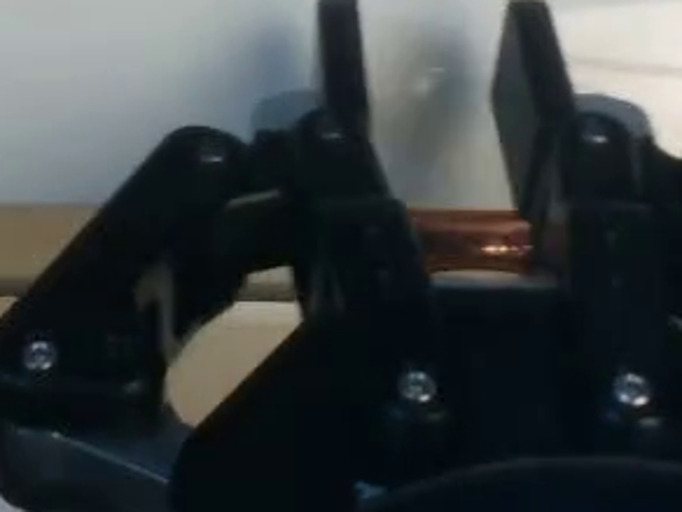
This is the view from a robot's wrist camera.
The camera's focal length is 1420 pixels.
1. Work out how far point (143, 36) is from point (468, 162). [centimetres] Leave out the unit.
7.0
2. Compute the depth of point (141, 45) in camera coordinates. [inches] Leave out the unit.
11.0
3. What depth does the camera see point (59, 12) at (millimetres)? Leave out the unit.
279
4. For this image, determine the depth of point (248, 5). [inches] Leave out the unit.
11.0
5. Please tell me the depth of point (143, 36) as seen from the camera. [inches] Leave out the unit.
11.0
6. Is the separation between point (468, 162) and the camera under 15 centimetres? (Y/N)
N
